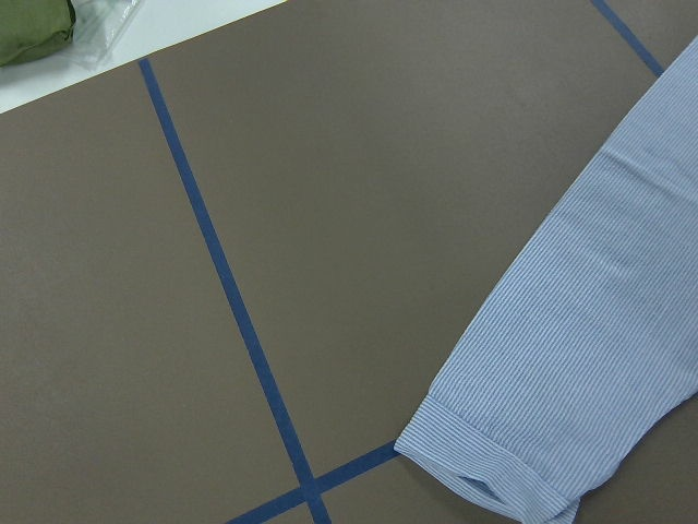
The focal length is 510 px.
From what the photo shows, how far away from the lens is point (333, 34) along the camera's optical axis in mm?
464

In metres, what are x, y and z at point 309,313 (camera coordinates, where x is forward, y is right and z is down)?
(0.374, -0.030, 0.036)

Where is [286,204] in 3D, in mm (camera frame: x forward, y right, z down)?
(407, -51, -48)

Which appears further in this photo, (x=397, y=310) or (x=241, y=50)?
(x=241, y=50)

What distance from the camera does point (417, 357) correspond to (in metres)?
0.360

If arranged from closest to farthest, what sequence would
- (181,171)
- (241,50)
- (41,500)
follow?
(41,500)
(181,171)
(241,50)

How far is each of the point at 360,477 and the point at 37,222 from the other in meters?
0.325

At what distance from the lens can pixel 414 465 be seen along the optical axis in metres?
0.335

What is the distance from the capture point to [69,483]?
13.47 inches

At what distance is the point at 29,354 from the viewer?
0.375m

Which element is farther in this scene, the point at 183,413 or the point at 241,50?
the point at 241,50

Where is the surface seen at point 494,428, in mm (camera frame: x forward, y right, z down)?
(336, 96, 108)

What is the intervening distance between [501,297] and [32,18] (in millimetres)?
572

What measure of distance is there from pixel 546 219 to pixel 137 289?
0.318 meters

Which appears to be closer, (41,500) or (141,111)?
(41,500)

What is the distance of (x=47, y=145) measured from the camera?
43.9 cm

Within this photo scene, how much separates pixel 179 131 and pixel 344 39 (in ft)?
0.555

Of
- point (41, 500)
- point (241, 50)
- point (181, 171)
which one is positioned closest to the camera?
point (41, 500)

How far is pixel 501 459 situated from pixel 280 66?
1.198 feet

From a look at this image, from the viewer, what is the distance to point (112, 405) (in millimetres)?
359

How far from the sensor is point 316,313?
37.4 centimetres

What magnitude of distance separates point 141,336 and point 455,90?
0.324 metres

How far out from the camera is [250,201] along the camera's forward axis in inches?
16.11
